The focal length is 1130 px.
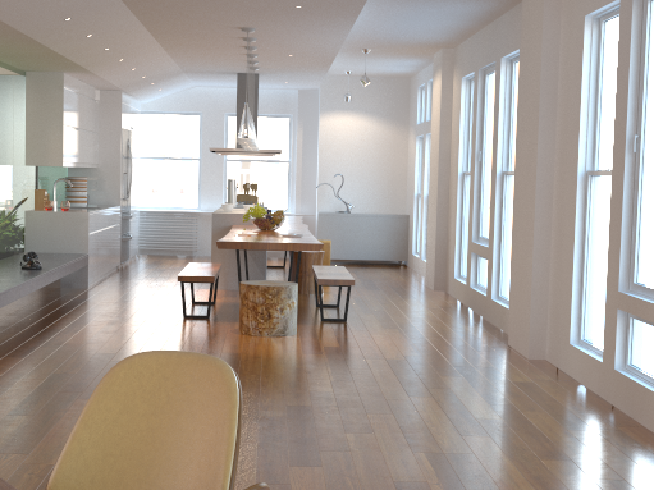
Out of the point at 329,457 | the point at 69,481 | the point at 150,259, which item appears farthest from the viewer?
the point at 150,259

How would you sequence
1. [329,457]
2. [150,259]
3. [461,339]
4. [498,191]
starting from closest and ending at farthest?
[329,457] < [461,339] < [498,191] < [150,259]

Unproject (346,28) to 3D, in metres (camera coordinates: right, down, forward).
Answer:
(0.16, -1.85, 9.78)

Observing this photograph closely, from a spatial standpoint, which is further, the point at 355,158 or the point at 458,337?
the point at 355,158

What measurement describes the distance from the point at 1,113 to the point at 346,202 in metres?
6.57

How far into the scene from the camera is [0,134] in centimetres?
1081

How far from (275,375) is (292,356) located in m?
0.78

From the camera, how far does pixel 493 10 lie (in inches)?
385

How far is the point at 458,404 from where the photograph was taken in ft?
21.0

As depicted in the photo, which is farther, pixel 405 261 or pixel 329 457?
pixel 405 261

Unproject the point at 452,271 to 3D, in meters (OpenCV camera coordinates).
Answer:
(1.36, 0.29, 12.33)

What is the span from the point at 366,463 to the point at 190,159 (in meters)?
12.5

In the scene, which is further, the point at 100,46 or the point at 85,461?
the point at 100,46

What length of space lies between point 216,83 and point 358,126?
7.03ft

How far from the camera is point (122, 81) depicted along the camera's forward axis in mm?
13304

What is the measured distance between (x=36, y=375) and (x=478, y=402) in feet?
8.76

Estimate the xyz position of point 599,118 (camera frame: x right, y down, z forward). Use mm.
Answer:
(1750, -813, 7356)

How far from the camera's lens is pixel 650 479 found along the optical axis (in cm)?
491

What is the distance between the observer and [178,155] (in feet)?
56.2

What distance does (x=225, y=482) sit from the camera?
3.03m

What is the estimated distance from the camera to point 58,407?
19.6 ft

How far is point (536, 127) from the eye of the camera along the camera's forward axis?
26.4ft

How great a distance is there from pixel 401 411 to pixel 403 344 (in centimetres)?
247
